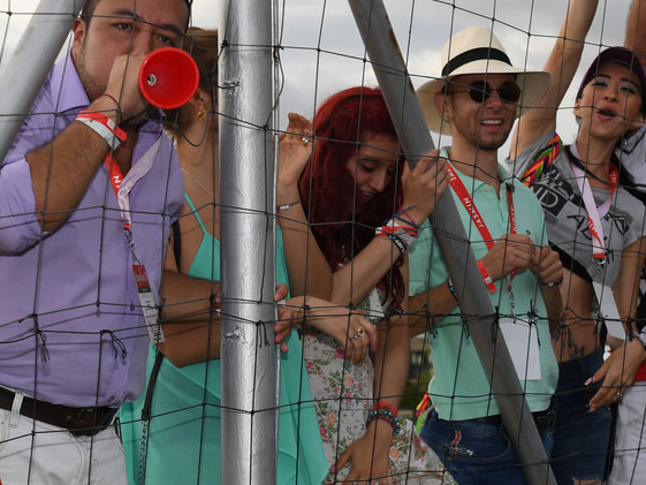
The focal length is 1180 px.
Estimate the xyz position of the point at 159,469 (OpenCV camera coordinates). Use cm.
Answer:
(-34, 48, 250)

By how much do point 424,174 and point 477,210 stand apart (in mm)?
457

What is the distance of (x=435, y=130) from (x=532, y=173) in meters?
0.32

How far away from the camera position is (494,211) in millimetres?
2949

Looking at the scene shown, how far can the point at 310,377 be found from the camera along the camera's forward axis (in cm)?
271

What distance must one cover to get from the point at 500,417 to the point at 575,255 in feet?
1.74

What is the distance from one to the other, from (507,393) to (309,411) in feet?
1.51

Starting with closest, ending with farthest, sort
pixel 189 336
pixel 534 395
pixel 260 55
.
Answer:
pixel 260 55, pixel 189 336, pixel 534 395

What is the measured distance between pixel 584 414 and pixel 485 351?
24.9 inches

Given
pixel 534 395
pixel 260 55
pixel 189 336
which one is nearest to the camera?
pixel 260 55

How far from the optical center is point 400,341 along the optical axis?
282 cm

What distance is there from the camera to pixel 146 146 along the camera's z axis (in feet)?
7.50

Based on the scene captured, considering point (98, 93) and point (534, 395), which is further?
point (534, 395)

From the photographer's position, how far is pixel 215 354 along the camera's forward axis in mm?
2474

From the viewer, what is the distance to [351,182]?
8.91 feet

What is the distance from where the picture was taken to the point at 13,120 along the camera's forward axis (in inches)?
70.9

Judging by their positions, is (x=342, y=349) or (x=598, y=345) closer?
(x=342, y=349)

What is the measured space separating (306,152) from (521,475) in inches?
35.7

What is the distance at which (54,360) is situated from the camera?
210 cm

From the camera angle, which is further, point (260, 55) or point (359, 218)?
point (359, 218)

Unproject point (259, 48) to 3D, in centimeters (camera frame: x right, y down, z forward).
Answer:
(-11, -33, 202)

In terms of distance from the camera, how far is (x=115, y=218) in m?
2.20

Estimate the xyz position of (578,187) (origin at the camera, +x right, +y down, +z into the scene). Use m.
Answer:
(0.69, -0.15, 3.19)
